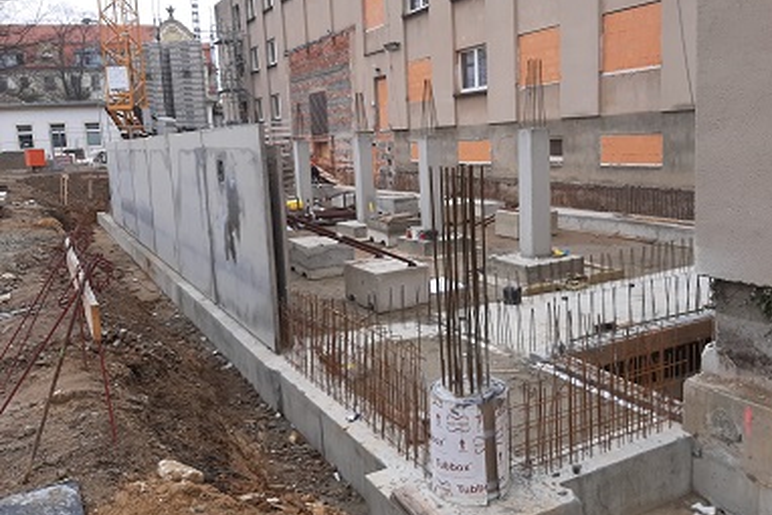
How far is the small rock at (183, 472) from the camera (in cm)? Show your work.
Opposite edges: (156, 468), (204, 475)
True size ≈ 25.0 cm
Size in the image = √((204 − 156)² + (475 − 468)²) = 49 px
Focal length ≈ 650 px
Depth = focal length × true size ÷ size in the image = 650 × 25.0 ÷ 49 = 331.6 cm
